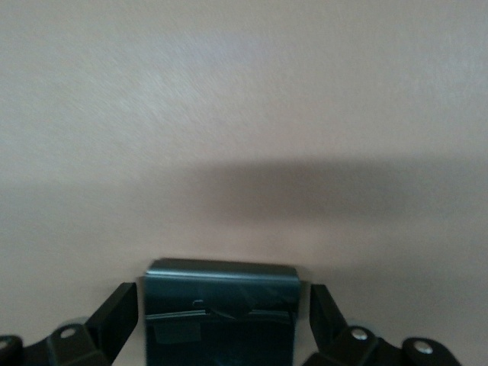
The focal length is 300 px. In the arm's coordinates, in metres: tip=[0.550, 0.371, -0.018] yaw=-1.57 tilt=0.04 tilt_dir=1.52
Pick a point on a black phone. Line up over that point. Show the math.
Black phone: pixel (221, 305)
Where the gripper would land: (226, 291)
Error right in the picture ≈ 0.001 m
Error up in the picture ≈ 0.008 m (as if seen from straight overhead; perspective puts the point's pixel below the landing spot)
Picture right, in the arm's axes = (cos(yaw), sin(yaw)) = (cos(-1.57), sin(-1.57)) = (0.001, -1.000)
Picture up, in the arm's axes = (-sin(yaw), cos(yaw)) = (1.000, 0.001)
Move = error right × picture right + error up × picture up = 0.001 × (0.001, -1.000) + 0.008 × (1.000, 0.001) = (0.008, -0.001) m
New position = tip + move = (0.550, 0.371) + (0.008, -0.001) = (0.558, 0.370) m
Length of the move = √(0.008² + (-0.001)²) = 0.008 m
Already lined up (within 0.02 m)? 0.008 < 0.02, so yes
